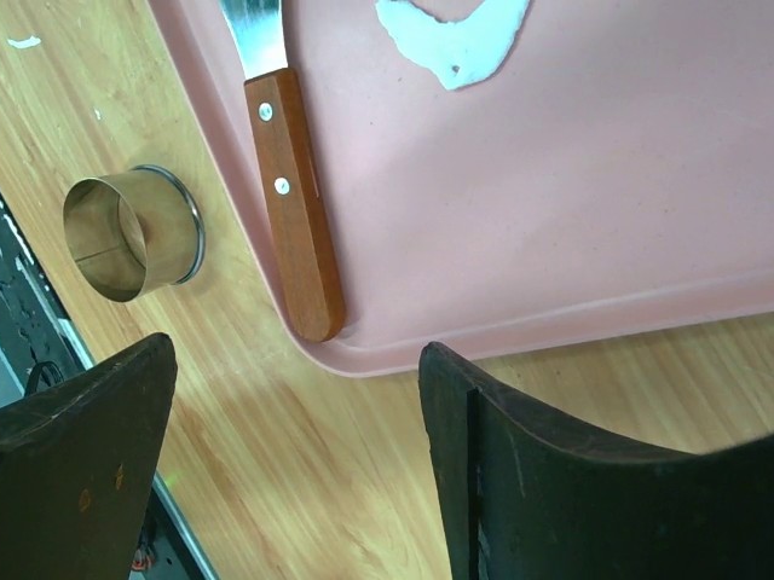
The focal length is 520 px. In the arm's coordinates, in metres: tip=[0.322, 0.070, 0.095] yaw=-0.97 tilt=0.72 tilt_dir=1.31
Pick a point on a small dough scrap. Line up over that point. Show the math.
Small dough scrap: pixel (461, 48)
Spot straight below the gripper: (400, 269)
Gap right in the picture ≈ 0.020 m
Gap up in the picture ≈ 0.082 m
Picture right, in the arm's axes = (cos(yaw), sin(yaw)) = (cos(-0.97), sin(-0.97)) = (0.565, -0.825)
Picture up, in the arm's axes = (-sin(yaw), cos(yaw)) = (0.825, 0.565)
Move = gap right * picture right + gap up * picture up = 0.020 * (0.565, -0.825) + 0.082 * (0.825, 0.565) = (0.079, 0.030) m
Target = tip + move = (0.322, 0.070) + (0.079, 0.030) = (0.401, 0.100) m
Distance to move = sqrt(0.079^2 + 0.030^2) = 0.085 m
Lined up to begin with (within 0.02 m)? 0.085 >= 0.02, so no
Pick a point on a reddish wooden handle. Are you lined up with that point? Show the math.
Reddish wooden handle: pixel (307, 266)
Spot straight below the gripper: (400, 269)
Gap right in the picture ≈ -0.037 m
Gap up in the picture ≈ 0.000 m
Picture right, in the arm's axes = (cos(yaw), sin(yaw)) = (cos(-0.97), sin(-0.97)) = (0.565, -0.825)
Picture up, in the arm's axes = (-sin(yaw), cos(yaw)) = (0.825, 0.565)
Move = gap right * picture right + gap up * picture up = -0.037 * (0.565, -0.825) + 0.000 * (0.825, 0.565) = (-0.021, 0.031) m
Target = tip + move = (0.322, 0.070) + (-0.021, 0.031) = (0.301, 0.101) m
Distance to move = sqrt((-0.021)^2 + 0.031^2) = 0.037 m
Lined up (within 0.02 m)? 0.037 >= 0.02, so no
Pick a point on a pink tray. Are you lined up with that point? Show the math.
Pink tray: pixel (585, 199)
Spot straight below the gripper: (400, 269)
Gap right in the picture ≈ 0.064 m
Gap up in the picture ≈ 0.035 m
Picture right, in the arm's axes = (cos(yaw), sin(yaw)) = (cos(-0.97), sin(-0.97)) = (0.565, -0.825)
Picture up, in the arm's axes = (-sin(yaw), cos(yaw)) = (0.825, 0.565)
Move = gap right * picture right + gap up * picture up = 0.064 * (0.565, -0.825) + 0.035 * (0.825, 0.565) = (0.065, -0.033) m
Target = tip + move = (0.322, 0.070) + (0.065, -0.033) = (0.387, 0.037) m
Distance to move = sqrt(0.065^2 + (-0.033)^2) = 0.073 m
Lined up (within 0.02 m)? 0.073 >= 0.02, so no
